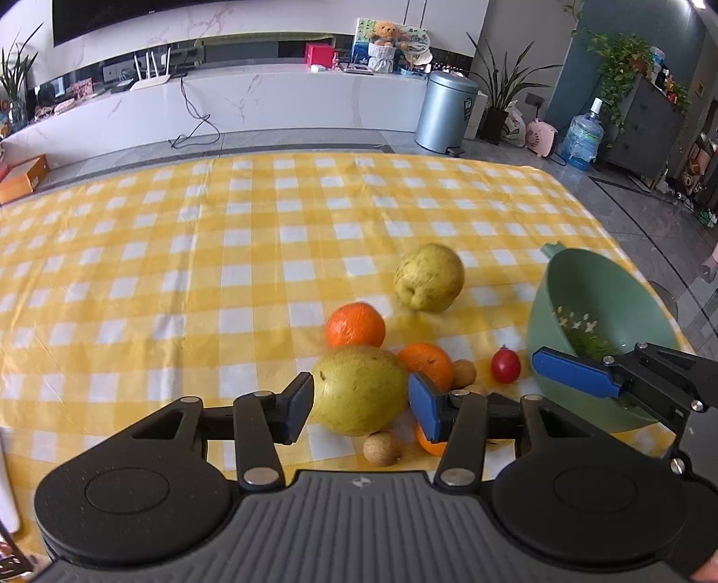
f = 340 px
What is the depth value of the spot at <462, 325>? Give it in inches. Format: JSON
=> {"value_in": 12.1}
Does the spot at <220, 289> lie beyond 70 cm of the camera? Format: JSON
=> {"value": false}
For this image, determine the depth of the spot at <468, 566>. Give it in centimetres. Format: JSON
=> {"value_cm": 3.7}
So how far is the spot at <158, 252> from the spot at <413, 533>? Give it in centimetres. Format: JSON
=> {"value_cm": 36.2}
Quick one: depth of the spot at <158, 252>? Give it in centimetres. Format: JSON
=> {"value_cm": 31.3}
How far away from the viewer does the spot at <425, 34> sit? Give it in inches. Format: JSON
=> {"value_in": 54.1}
